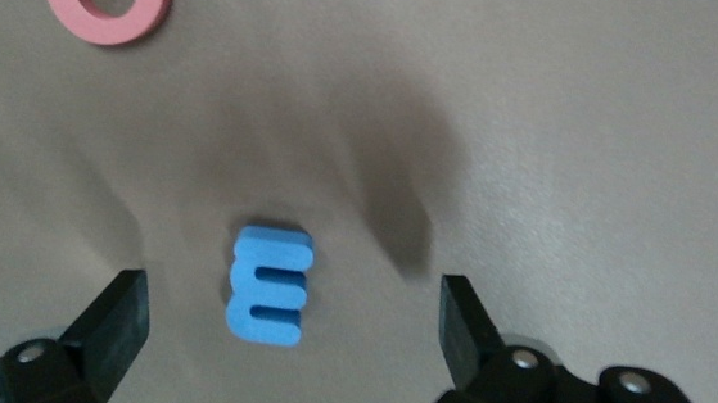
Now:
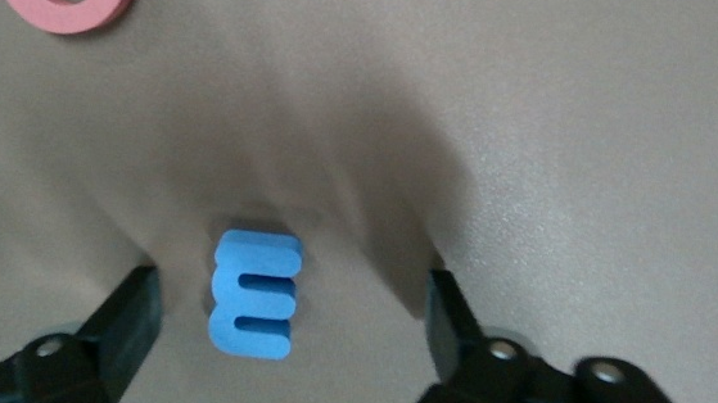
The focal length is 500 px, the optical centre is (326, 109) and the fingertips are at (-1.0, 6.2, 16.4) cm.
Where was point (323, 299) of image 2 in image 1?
[332, 291]
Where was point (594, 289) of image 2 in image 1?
[583, 290]
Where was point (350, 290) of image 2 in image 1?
[356, 285]
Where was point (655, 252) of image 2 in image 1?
[641, 258]
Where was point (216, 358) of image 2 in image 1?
[232, 344]
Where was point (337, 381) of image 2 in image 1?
[342, 369]
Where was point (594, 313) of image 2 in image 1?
[582, 312]
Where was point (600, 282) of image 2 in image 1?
[589, 284]
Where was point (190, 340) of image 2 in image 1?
[208, 326]
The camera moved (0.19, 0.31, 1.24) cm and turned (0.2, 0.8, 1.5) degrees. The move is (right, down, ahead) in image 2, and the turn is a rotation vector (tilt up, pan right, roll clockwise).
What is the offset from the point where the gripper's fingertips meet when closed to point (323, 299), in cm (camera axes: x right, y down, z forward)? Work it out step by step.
Same point in image 1: (332, 291)
Lens distortion: small
Without the rotation = (332, 291) rotated by (-0.2, -0.8, -1.5) degrees = (330, 293)
Parallax in x = 330 - 323 = 7 px, too small to triangulate
Depth ≈ 14.9 cm
Right of the camera = (x - centre x) × depth / focal length = (323 - 326) × 14.9 / 500 = -0.1 cm
Down from the camera = (y - centre y) × depth / focal length = (299 - 109) × 14.9 / 500 = 5.7 cm
Offset = (right, down, depth) - fingertips = (-0.1, 5.7, 14.9) - (-1.0, 6.2, 16.4) = (0.9, -0.5, -1.5) cm
Between the fingers? yes
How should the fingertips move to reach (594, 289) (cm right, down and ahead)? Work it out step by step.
Same point in image 1: (583, 290)
Lens distortion: small
Without the rotation = (583, 290) rotated by (-0.2, -0.8, -1.5) degrees = (579, 284)
Parallax in x = 579 - 594 = -15 px
Pixels from centre = 579 - 326 = 253 px
Depth = (focal length × move right - pixels from centre × move ahead) / parallax = (500 × 0.19 - 253 × 1.24) / (-15) = (95 - 313.72) / (-15) = -218.72 / (-15) = 14.6 cm
Right of the camera = (x - centre x) × depth / focal length = (594 - 326) × 14.6 / 500 = 7.8 cm
Down from the camera = (y - centre y) × depth / focal length = (289 - 109) × 14.6 / 500 = 5.3 cm
Offset = (right, down, depth) - fingertips = (7.8, 5.3, 14.6) - (-1.0, 6.2, 16.4) = (8.8, -0.9, -1.8) cm
Between the fingers? no
